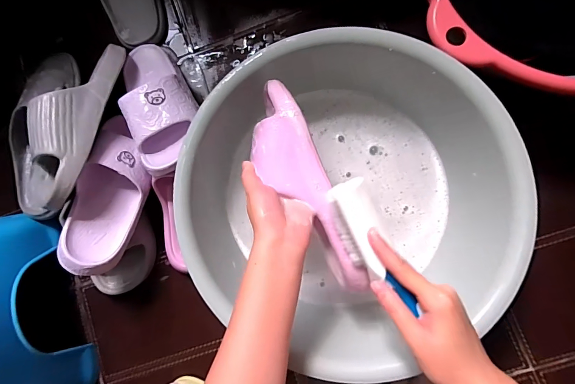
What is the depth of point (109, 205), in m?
0.452
